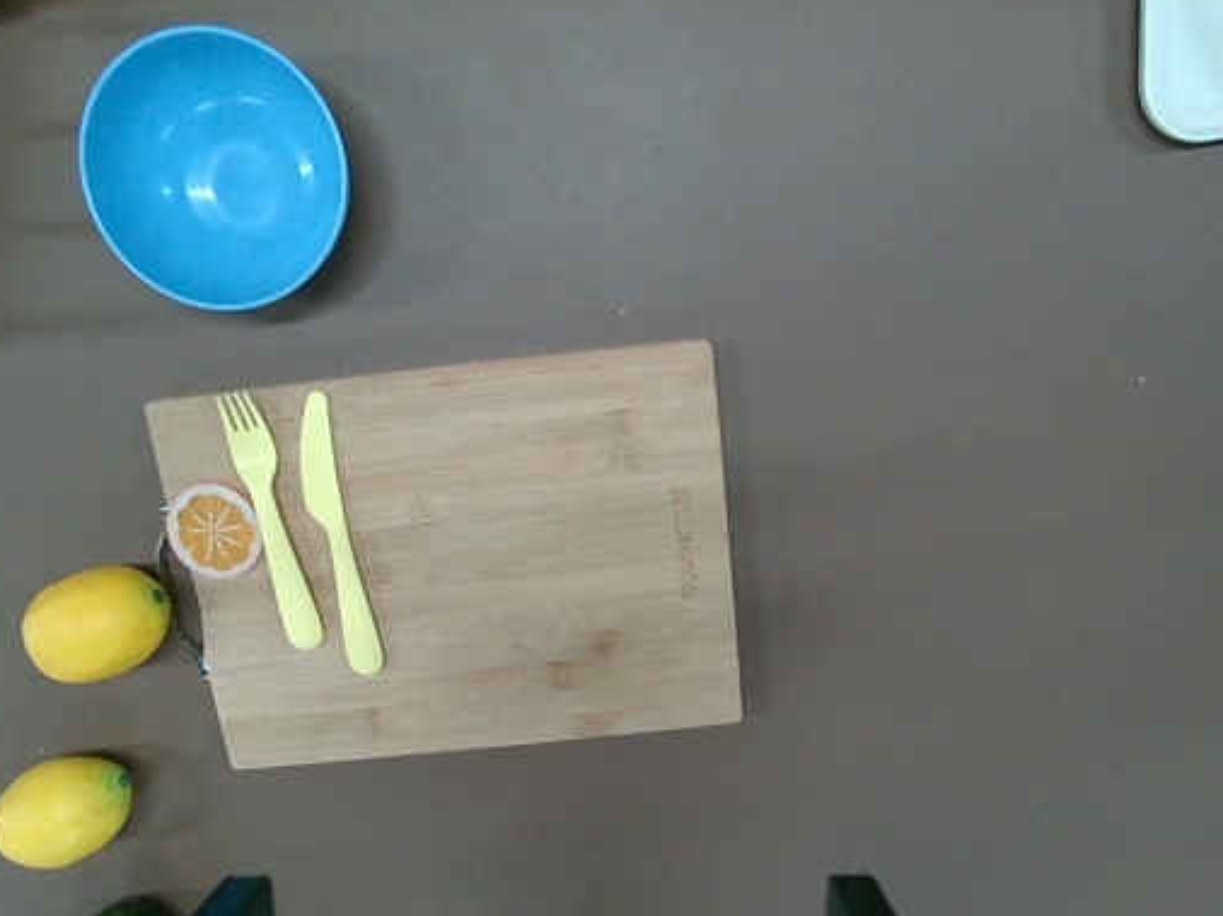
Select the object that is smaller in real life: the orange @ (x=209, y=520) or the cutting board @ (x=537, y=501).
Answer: the orange
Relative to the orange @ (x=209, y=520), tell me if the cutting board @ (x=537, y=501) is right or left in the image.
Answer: right
